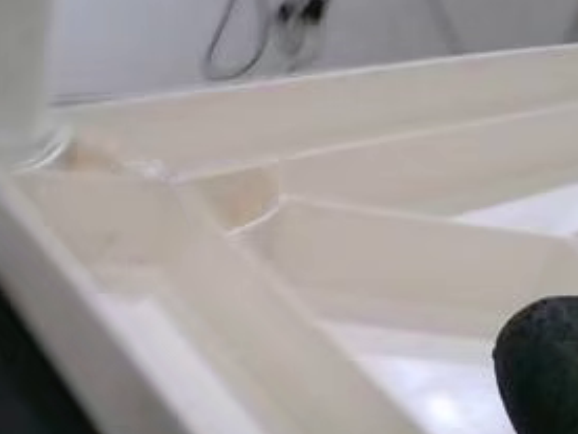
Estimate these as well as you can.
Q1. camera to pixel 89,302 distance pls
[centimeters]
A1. About 19.4 centimeters.

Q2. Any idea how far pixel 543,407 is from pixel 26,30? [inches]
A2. Around 8.1 inches.

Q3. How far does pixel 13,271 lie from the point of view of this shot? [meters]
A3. 0.221 meters from the camera.

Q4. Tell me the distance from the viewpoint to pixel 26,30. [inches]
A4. Its depth is about 9.9 inches.

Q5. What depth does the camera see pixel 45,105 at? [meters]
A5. Maybe 0.260 meters.

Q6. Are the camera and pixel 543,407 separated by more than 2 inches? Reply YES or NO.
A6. YES

